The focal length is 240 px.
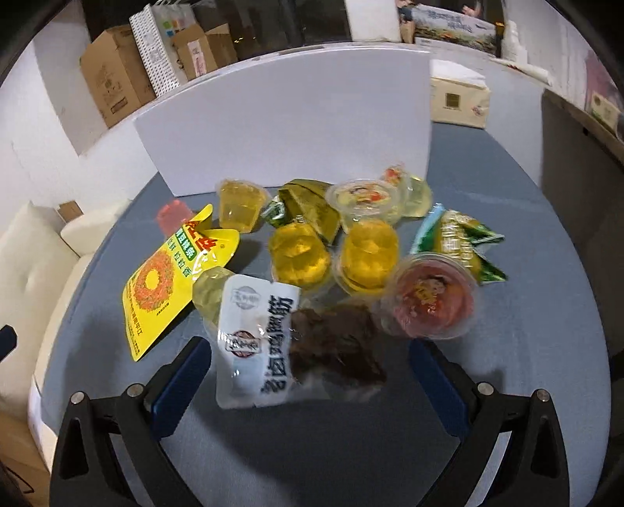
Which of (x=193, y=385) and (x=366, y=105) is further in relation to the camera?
(x=366, y=105)

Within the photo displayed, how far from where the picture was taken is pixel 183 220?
0.19m

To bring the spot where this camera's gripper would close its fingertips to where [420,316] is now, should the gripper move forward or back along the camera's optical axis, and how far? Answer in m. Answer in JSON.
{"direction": "back", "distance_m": 0.032}

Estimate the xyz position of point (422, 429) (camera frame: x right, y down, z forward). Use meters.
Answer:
(0.056, 0.078, 0.088)

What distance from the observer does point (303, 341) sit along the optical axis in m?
0.11

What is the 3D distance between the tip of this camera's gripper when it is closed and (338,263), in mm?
50

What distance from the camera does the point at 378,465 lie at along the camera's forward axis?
3.23 inches

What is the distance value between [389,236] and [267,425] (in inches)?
4.73

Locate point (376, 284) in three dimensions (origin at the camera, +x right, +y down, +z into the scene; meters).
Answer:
(0.039, 0.008, 0.130)

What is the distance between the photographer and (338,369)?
10.4cm

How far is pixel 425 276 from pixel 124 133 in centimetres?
75.9

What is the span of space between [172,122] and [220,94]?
0.06 metres

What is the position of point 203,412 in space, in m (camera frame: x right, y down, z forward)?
(-0.060, 0.082, 0.111)

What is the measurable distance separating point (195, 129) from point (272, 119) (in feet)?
0.25

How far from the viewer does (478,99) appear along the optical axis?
0.22 metres

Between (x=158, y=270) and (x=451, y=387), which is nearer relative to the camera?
(x=451, y=387)

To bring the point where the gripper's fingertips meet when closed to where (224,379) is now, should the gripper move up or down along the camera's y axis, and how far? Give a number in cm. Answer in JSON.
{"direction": "down", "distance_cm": 1.9}

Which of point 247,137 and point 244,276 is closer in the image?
point 244,276

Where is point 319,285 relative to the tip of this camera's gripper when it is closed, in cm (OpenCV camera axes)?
(0.6, -2.7, 1.7)

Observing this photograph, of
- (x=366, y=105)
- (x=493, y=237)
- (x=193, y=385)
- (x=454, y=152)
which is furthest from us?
(x=454, y=152)

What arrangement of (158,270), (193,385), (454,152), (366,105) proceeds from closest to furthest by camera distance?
1. (193,385)
2. (366,105)
3. (158,270)
4. (454,152)

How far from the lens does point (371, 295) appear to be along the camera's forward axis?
0.13m

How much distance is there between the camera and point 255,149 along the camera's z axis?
0.613 ft

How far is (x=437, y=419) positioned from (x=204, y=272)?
153 mm

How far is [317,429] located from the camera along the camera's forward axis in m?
0.10

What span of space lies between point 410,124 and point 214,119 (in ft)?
0.52

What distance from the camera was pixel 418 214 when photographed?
15.5 cm
